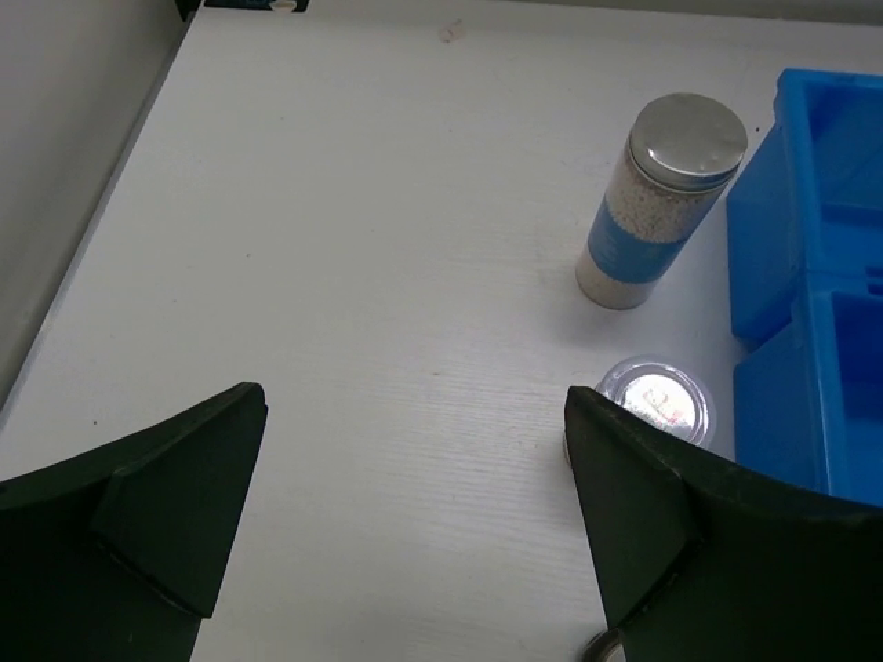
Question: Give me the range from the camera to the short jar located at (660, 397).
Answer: 11.0 inches

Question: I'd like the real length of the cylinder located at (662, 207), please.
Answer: 6.1 inches

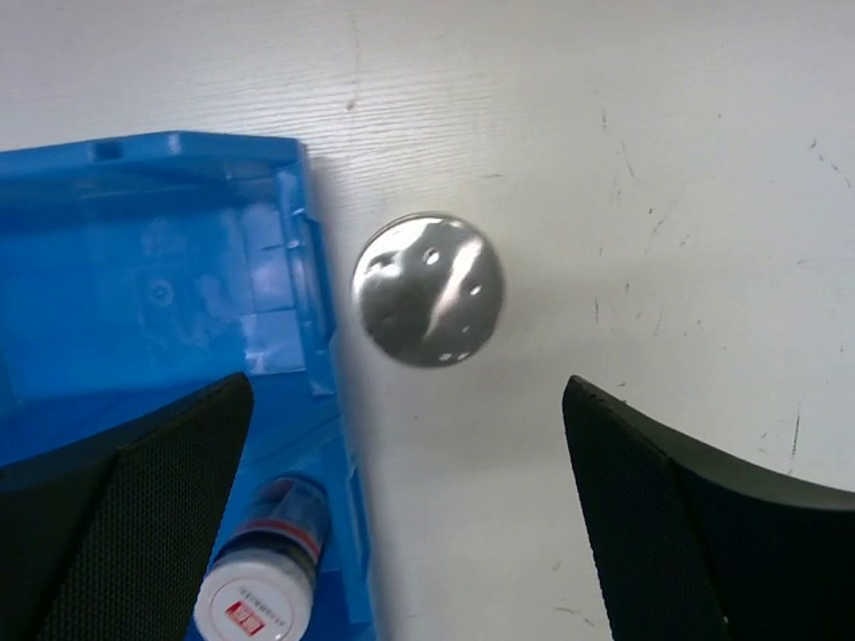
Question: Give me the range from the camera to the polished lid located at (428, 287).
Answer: 13.3 inches

